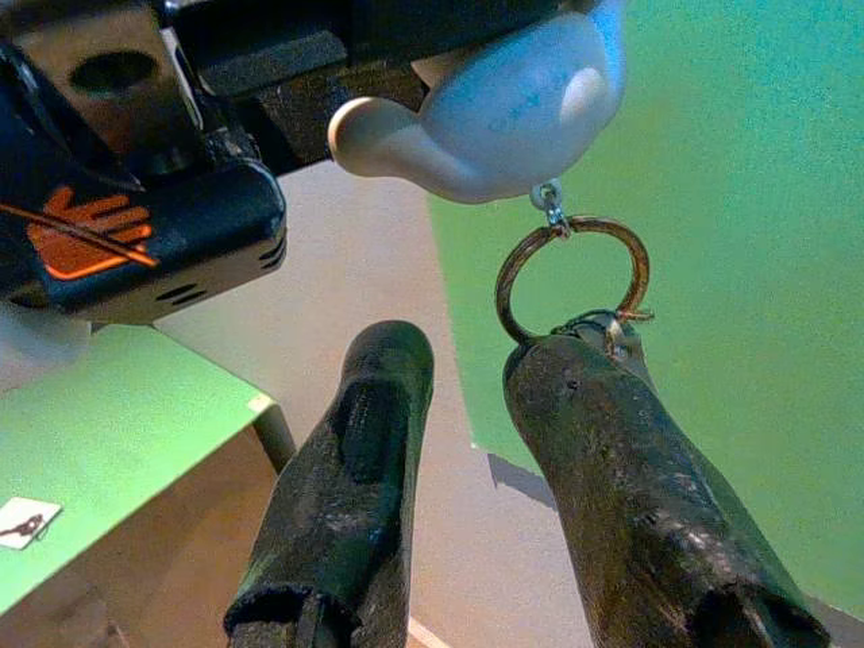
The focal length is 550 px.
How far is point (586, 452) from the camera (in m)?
0.069
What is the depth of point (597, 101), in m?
0.086
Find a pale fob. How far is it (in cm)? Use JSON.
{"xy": [515, 108], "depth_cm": 8.0}
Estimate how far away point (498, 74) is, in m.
0.078
